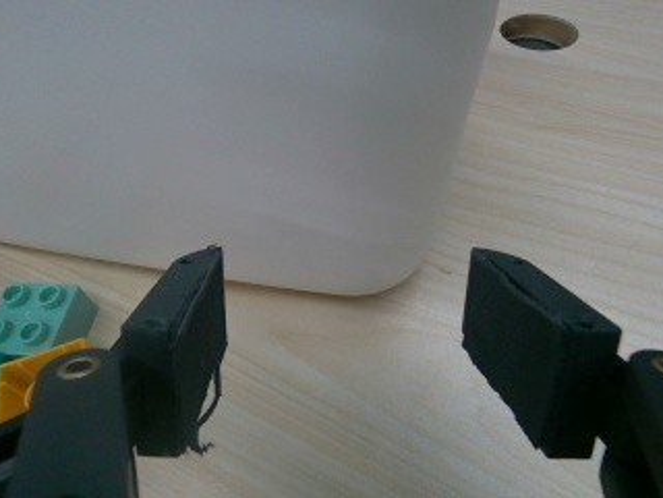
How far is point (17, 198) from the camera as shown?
0.18 meters

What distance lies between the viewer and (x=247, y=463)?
0.15 metres

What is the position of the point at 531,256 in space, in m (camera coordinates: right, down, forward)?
(0.087, 0.003, 0.202)

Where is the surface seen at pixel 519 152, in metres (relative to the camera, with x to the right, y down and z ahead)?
(0.098, -0.051, 0.242)

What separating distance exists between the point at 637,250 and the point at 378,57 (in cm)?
16.1

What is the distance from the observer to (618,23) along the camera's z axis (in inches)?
12.50

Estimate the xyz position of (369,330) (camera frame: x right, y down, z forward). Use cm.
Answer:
(1.5, 3.3, 18.3)

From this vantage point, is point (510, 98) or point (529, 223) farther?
point (510, 98)

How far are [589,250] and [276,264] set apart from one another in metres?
0.14

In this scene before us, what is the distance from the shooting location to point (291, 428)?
0.16m

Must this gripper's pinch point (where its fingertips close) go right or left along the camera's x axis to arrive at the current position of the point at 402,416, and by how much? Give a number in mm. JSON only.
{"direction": "right", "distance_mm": 23}

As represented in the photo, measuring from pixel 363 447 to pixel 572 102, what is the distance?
0.23 metres

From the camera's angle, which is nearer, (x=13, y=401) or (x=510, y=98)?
(x=13, y=401)

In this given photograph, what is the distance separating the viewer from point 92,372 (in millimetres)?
63

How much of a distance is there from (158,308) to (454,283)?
5.76 inches

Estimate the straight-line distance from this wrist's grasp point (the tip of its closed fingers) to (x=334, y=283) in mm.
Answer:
67

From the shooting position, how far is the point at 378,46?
9.8 cm

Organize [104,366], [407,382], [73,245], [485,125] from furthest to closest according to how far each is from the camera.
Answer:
[485,125]
[73,245]
[407,382]
[104,366]

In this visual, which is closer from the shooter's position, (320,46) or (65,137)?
(320,46)

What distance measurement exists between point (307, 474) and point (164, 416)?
0.10 meters

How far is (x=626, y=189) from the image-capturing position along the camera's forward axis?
224 millimetres

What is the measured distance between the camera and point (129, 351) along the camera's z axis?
0.07 metres

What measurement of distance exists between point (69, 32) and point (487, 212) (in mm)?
182

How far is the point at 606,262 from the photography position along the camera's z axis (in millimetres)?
199

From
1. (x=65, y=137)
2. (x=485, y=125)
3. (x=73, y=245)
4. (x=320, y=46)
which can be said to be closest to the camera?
(x=320, y=46)

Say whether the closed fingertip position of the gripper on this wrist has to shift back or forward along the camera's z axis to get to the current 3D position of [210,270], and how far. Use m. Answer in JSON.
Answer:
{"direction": "back", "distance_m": 0.025}

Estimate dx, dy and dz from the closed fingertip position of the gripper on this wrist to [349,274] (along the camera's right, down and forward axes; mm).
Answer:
(4, 4, 61)
